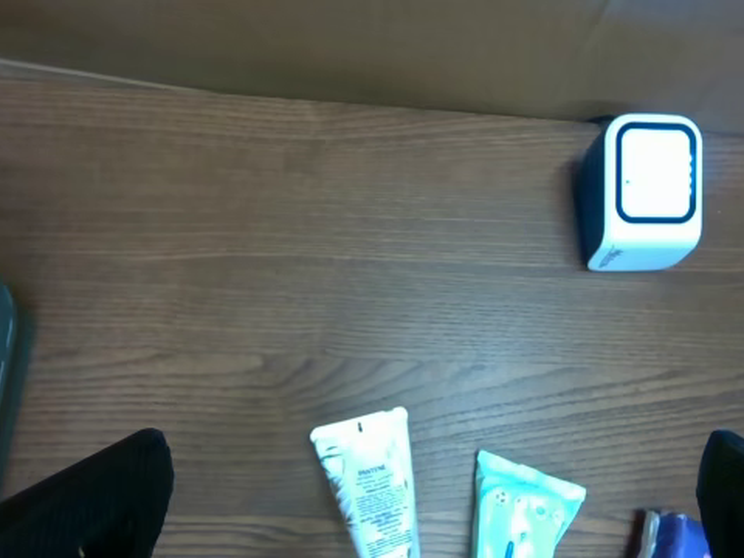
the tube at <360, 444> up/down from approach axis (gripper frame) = Down: 20.9 cm.
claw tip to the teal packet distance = 33.3 cm.
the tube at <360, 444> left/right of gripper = Left.
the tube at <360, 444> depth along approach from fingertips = 21.9 cm.
